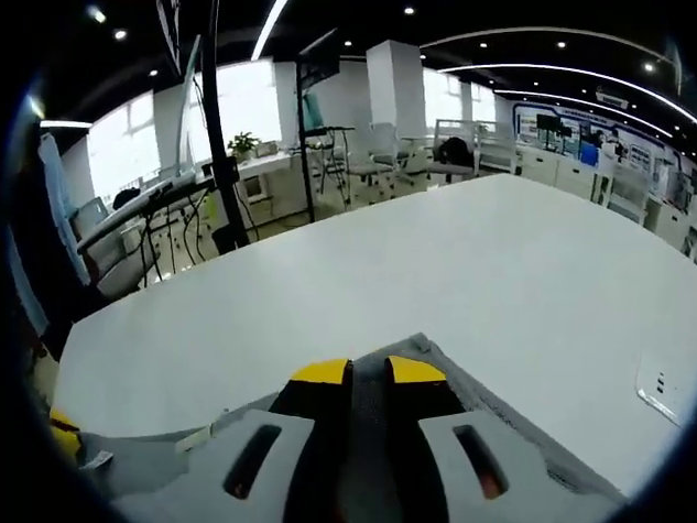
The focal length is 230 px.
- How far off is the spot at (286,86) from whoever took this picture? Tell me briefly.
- 135.6 in.
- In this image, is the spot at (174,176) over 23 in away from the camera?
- No.
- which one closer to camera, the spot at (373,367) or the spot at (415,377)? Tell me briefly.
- the spot at (415,377)
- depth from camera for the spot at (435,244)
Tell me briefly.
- 10.3 in or so.
